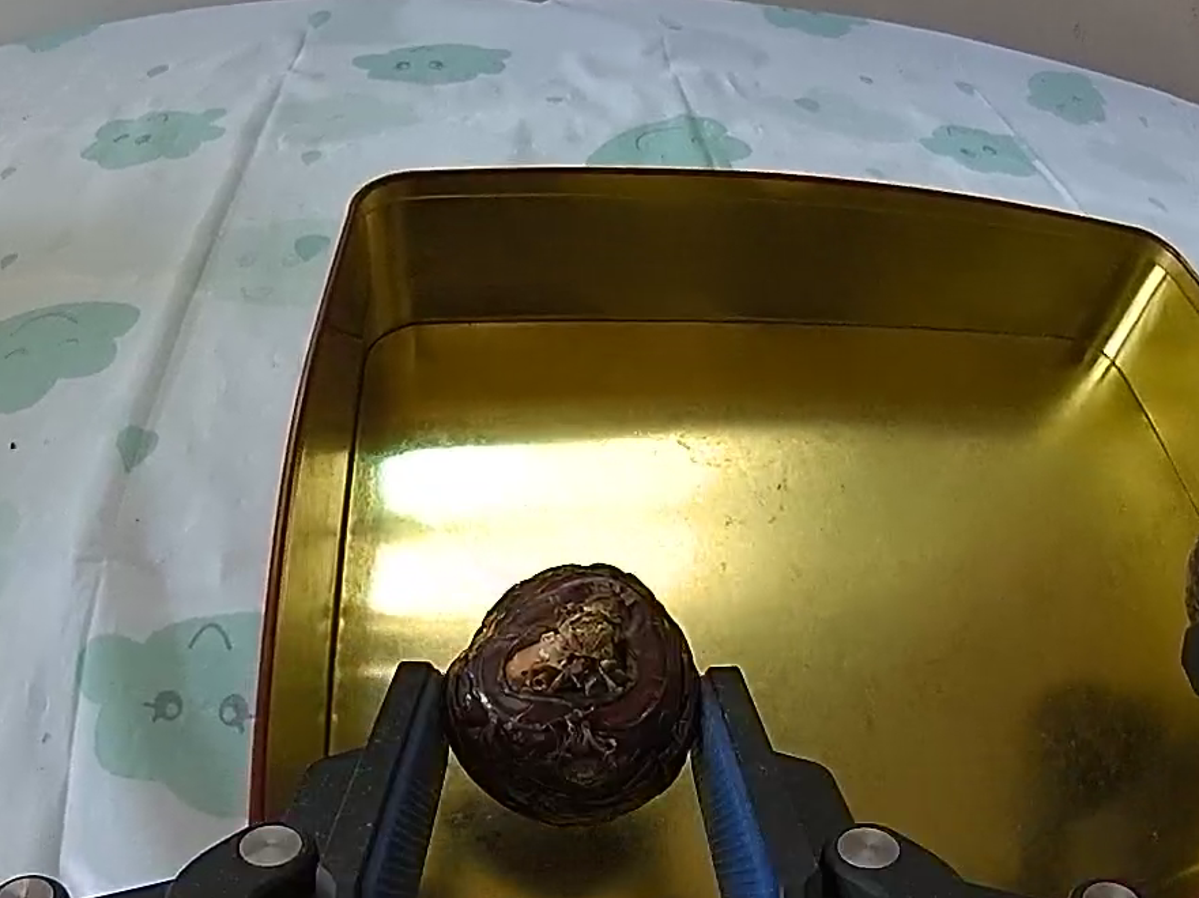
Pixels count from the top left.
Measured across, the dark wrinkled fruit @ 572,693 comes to 34mm.
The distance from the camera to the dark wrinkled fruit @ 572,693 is 106mm.
